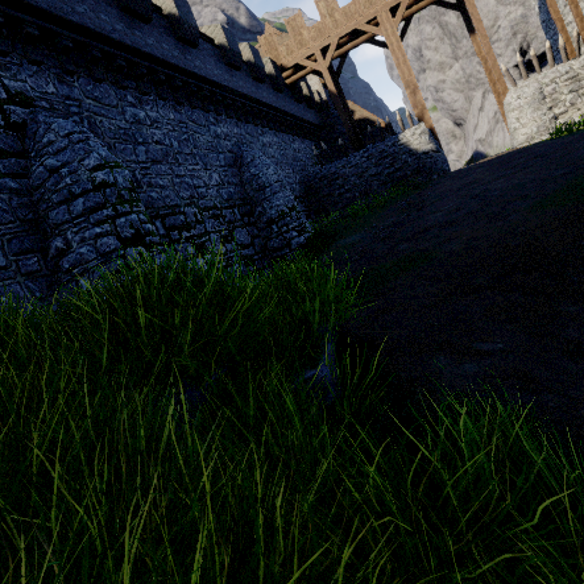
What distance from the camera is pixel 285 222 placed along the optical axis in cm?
1769

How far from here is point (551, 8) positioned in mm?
22098

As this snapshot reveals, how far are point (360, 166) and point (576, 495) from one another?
904 inches

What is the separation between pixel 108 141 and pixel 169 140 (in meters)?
2.98

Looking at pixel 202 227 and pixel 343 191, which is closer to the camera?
pixel 202 227

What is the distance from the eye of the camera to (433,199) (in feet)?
49.7

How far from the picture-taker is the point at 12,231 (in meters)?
7.71

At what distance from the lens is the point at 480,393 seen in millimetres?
4274

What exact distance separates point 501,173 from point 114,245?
1255 centimetres

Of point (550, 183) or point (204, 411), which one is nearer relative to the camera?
point (204, 411)

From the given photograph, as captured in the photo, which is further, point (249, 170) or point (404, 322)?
point (249, 170)

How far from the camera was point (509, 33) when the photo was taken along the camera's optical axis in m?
43.3

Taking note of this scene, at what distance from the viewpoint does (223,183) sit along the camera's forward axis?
630 inches

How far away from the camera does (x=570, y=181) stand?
9.74 meters

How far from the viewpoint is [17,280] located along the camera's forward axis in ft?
24.9

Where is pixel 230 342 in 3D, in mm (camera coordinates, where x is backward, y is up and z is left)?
(-3264, -368, 486)

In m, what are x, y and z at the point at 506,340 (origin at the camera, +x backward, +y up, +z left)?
(-5.50, -0.57, -2.64)

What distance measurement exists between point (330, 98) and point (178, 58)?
1003 inches

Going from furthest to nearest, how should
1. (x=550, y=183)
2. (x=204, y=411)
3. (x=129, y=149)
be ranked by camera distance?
1. (x=129, y=149)
2. (x=550, y=183)
3. (x=204, y=411)

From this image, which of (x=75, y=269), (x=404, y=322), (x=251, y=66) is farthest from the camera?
(x=251, y=66)

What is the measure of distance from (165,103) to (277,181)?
5.77 metres

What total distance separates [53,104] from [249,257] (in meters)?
8.52

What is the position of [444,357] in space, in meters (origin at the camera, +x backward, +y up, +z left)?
(-5.28, -0.75, -1.81)
